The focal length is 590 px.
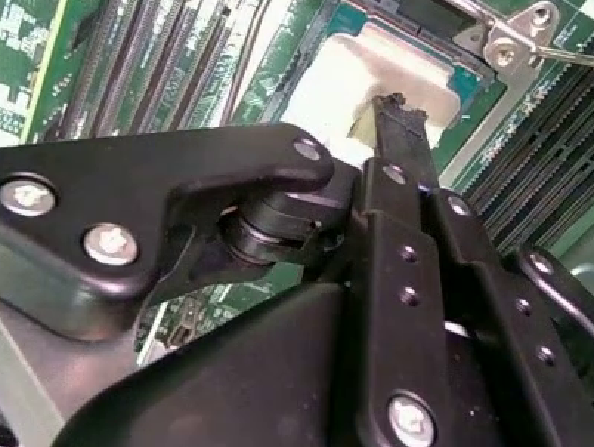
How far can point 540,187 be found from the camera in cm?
18.0

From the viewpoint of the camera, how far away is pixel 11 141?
18.6 cm

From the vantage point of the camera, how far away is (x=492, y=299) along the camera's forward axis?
0.093 metres

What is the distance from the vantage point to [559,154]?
17.0cm

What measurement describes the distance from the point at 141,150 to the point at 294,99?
0.076 meters

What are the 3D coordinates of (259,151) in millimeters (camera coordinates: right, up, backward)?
(-7, 13, -106)

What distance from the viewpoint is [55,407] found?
6.5 centimetres

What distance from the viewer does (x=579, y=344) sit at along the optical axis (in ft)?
0.344

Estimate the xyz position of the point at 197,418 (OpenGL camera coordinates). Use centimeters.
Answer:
(-1.0, -1.9, -6.2)

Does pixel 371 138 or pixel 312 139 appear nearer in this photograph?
pixel 312 139

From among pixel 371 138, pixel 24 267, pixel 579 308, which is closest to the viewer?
pixel 24 267

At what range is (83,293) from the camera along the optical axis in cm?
6.9

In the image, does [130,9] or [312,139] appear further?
[130,9]

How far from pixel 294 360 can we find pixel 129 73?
4.64 inches

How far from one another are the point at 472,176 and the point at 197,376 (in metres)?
0.136

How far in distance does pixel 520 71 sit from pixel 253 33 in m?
0.074

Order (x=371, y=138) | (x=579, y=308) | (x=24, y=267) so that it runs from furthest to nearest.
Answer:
(x=371, y=138), (x=579, y=308), (x=24, y=267)

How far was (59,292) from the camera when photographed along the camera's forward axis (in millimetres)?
69

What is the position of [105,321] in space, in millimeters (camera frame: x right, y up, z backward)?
(-22, -11, -71)

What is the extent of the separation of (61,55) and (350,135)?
76 mm

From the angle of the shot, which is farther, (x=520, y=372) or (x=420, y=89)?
(x=420, y=89)

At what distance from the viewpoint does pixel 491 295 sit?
0.094 m

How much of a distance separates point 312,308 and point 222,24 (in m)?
0.099
